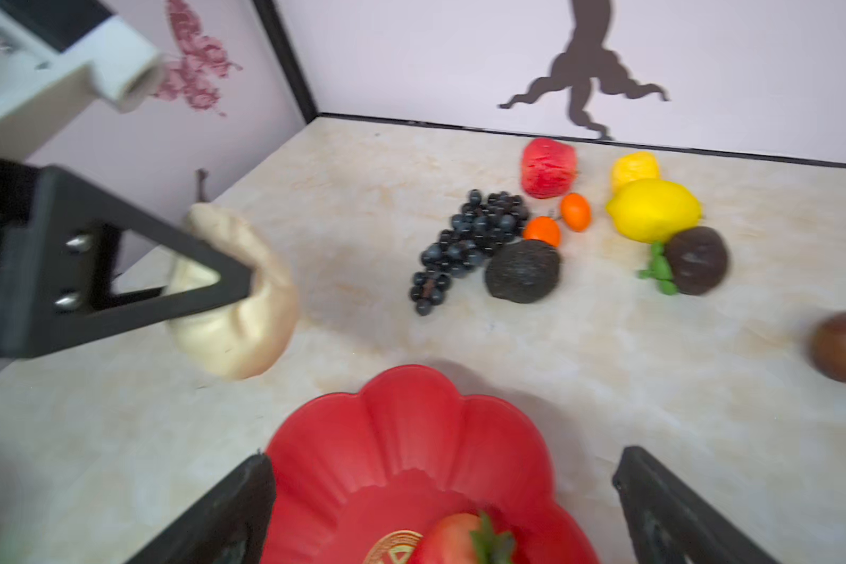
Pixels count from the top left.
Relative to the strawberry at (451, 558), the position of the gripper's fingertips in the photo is higher.
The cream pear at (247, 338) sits 0.183m from the camera.
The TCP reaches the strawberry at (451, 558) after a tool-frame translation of 0.002m right, 0.146m down and 0.054m forward.
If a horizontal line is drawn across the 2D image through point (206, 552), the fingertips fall above it.
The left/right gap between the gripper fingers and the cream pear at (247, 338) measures 0.103m left.
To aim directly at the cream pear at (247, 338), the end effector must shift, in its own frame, down.
